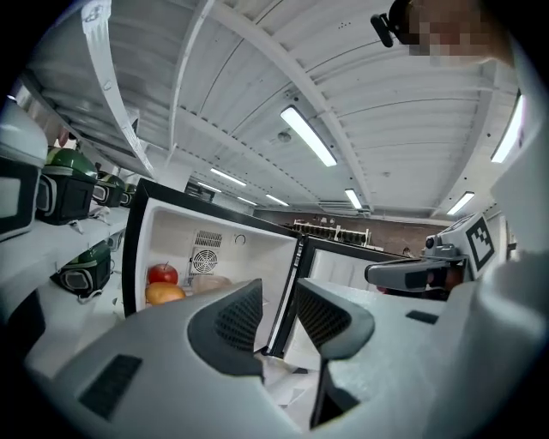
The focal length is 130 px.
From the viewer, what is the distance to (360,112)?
1.20 m

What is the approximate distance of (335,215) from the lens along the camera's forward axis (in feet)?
15.56

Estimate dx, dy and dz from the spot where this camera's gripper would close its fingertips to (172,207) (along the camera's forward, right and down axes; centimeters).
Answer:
(5.4, -16.2, -6.8)

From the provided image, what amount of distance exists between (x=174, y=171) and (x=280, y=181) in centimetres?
372.8

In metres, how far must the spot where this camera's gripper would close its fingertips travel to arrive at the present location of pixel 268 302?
0.37

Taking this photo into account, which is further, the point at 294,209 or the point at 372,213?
the point at 294,209

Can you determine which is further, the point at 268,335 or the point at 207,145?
the point at 207,145

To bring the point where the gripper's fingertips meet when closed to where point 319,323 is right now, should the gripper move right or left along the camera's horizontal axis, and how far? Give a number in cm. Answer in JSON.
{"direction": "right", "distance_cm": 2.3}

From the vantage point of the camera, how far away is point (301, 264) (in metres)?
0.37

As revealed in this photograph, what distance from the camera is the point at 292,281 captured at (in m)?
0.37

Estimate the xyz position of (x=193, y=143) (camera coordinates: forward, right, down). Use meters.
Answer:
(2.856, -2.217, -2.001)

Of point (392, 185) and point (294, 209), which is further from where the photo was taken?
point (294, 209)

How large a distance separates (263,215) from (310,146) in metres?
4.02

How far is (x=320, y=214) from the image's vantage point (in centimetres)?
490.5

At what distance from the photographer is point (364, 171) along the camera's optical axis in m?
2.37

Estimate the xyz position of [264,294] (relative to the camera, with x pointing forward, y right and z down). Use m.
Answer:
(0.417, -0.040, 0.272)

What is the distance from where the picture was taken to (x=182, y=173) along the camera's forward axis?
389.2 centimetres

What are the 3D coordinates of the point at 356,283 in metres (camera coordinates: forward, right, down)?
(0.321, 0.237, 0.194)

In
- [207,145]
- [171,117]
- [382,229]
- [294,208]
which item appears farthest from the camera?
[294,208]

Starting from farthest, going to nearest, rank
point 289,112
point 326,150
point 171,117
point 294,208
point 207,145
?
point 294,208
point 207,145
point 326,150
point 289,112
point 171,117

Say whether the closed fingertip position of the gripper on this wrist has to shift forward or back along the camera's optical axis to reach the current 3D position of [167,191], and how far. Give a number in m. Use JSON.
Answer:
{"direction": "forward", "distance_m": 0.046}

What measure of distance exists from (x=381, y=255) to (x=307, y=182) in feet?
12.13

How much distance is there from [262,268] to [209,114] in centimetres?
275.5

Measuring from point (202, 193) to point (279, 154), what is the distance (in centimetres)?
332.8

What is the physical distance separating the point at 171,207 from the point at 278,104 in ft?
6.72

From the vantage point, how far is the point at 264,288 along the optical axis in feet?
1.39

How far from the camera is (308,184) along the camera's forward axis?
154.10 inches
